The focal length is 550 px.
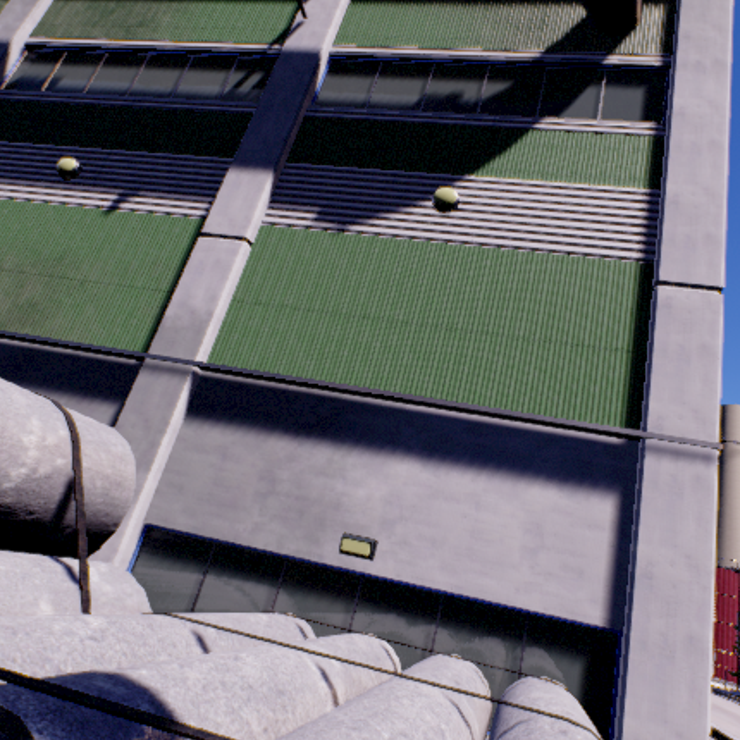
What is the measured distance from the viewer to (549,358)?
322 inches

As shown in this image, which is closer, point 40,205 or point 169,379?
point 169,379

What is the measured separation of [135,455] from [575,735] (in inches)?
298

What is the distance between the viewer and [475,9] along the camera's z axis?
38.4ft

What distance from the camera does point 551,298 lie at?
8.58 m

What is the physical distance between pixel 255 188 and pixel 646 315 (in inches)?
290

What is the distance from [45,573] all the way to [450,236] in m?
7.31

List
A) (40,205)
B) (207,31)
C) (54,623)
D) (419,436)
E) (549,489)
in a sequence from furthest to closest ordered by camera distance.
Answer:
(207,31)
(40,205)
(419,436)
(549,489)
(54,623)

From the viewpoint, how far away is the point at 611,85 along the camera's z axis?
33.4 ft

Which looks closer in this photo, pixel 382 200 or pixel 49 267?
pixel 382 200

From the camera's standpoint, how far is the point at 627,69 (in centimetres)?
1020

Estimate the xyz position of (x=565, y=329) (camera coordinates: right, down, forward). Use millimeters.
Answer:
(3087, -632, 8313)

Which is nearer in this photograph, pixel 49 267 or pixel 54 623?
pixel 54 623

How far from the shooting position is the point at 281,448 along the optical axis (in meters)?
8.72

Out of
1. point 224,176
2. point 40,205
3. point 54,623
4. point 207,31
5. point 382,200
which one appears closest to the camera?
point 54,623

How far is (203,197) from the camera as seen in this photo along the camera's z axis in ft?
37.0

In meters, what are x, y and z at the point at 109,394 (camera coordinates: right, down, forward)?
(-4.29, 0.43, 9.91)

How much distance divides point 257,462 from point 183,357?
2.28 metres

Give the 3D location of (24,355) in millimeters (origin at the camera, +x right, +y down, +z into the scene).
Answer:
(-6033, -249, 10704)

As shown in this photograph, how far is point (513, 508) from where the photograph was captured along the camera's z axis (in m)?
7.46

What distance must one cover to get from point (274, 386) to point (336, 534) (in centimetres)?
263

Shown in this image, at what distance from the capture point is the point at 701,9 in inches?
393

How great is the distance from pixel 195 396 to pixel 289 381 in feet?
5.59
